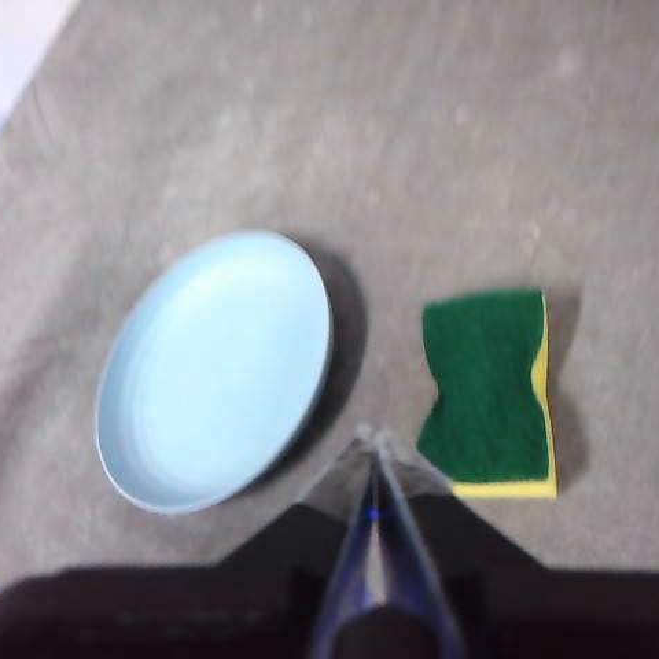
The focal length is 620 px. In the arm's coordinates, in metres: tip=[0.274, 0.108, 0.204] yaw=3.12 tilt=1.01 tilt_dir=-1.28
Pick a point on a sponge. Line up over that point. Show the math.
Sponge: pixel (488, 386)
Going straight down, the gripper lands at: (560, 590)
Offset right in the image: about -0.014 m
Offset up in the image: about 0.088 m
Image right, in the arm's axes = (cos(yaw), sin(yaw)) = (cos(3.12), sin(3.12)) = (-1.000, 0.022)
Image up, in the arm's axes = (-sin(yaw), cos(yaw)) = (-0.022, -1.000)
Move = offset right * image right + offset up * image up = -0.014 * (-1.000, 0.022) + 0.088 * (-0.022, -1.000) = (0.012, -0.088) m
Goal = tip + move = (0.274, 0.108) + (0.012, -0.088) = (0.286, 0.020) m
Length of the move = sqrt(0.012^2 + (-0.088)^2) = 0.089 m
Lined up to begin with (within 0.02 m)? 0.089 >= 0.02, so no
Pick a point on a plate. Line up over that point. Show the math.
Plate: pixel (216, 363)
Going straight down, the gripper lands at: (560, 590)
Offset right in the image: about -0.216 m
Offset up in the image: about 0.164 m
Image right, in the arm's axes = (cos(yaw), sin(yaw)) = (cos(3.12), sin(3.12)) = (-1.000, 0.022)
Image up, in the arm's axes = (-sin(yaw), cos(yaw)) = (-0.022, -1.000)
Move = offset right * image right + offset up * image up = -0.216 * (-1.000, 0.022) + 0.164 * (-0.022, -1.000) = (0.212, -0.169) m
Goal = tip + move = (0.274, 0.108) + (0.212, -0.169) = (0.486, -0.061) m
Length of the move = sqrt(0.212^2 + (-0.169)^2) = 0.271 m
Lined up to begin with (within 0.02 m)? 0.271 >= 0.02, so no
